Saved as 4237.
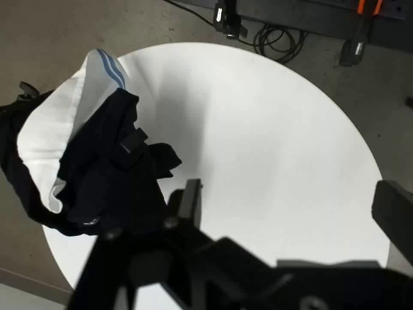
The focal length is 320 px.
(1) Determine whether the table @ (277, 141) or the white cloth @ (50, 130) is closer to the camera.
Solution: The white cloth.
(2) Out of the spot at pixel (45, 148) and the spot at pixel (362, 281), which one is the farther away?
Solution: The spot at pixel (45, 148).
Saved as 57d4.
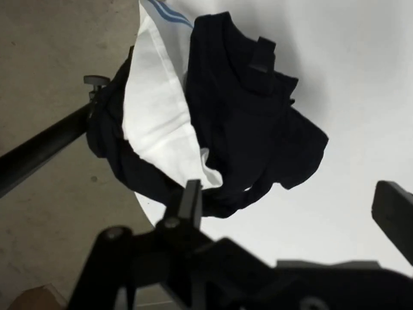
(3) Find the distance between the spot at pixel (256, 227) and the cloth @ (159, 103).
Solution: 46.1 centimeters.
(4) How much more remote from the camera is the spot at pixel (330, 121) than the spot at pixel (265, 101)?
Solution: 26.0 centimeters.
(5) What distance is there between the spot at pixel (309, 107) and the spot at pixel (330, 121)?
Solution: 5.2 centimeters.
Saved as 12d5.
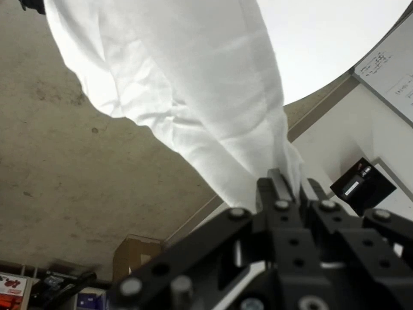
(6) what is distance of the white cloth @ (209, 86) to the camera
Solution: 18.4 centimeters.
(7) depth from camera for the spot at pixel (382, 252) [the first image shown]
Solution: 65.9 centimeters.
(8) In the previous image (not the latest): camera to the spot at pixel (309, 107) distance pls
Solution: 60.4 centimeters.
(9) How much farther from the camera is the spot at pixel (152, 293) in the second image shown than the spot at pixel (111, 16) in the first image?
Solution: 41.6 centimeters.
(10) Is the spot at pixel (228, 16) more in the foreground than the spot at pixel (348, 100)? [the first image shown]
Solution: Yes.
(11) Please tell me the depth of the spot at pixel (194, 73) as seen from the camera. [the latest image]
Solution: 18.6 centimeters.
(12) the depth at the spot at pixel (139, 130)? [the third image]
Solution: 166.7 centimeters.
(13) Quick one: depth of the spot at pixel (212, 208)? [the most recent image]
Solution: 205.4 centimeters.
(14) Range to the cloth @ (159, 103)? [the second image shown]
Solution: 38.0 centimeters.
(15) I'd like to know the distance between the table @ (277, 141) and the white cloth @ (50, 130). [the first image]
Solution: 42.7 centimeters.
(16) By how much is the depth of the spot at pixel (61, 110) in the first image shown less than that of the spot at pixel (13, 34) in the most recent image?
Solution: 79.7 centimeters.
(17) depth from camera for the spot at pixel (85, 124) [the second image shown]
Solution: 39.2 centimeters.
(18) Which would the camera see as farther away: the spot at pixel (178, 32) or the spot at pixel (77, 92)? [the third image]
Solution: The spot at pixel (77, 92).
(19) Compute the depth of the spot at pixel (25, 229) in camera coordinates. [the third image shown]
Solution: 200.3 centimeters.
